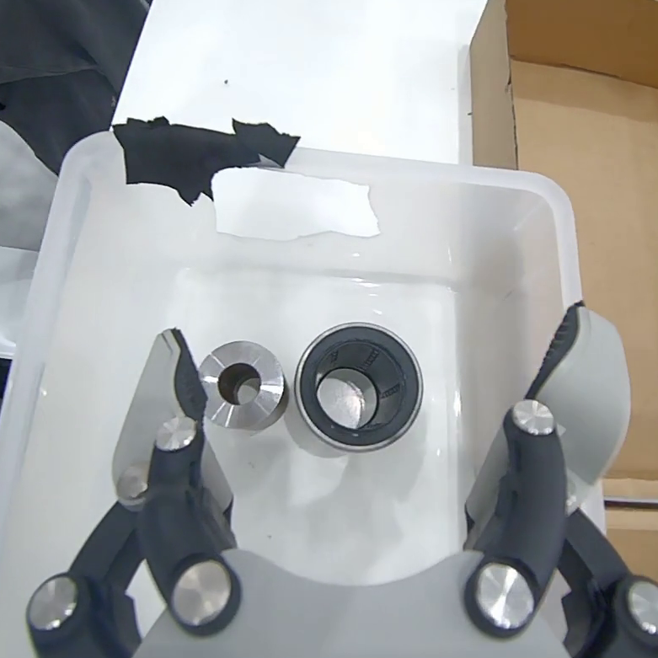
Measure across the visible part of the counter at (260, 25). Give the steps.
Real size: about 24.3 cm
Endpoints: (150, 10), (464, 54)
Size in pixels = sqrt((464 - 150)^2 + (54 - 10)^2) = 317 px
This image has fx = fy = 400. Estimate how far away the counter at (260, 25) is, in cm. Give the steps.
Distance = focal length * real size / size in pixels = 400 * 24.3 / 317 = 30.7 cm
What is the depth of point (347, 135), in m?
0.28
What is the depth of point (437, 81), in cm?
30.4
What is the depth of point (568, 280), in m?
0.16
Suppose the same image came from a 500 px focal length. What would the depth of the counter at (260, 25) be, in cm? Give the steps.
Distance = focal length * real size / size in pixels = 500 * 24.3 / 317 = 38.3 cm
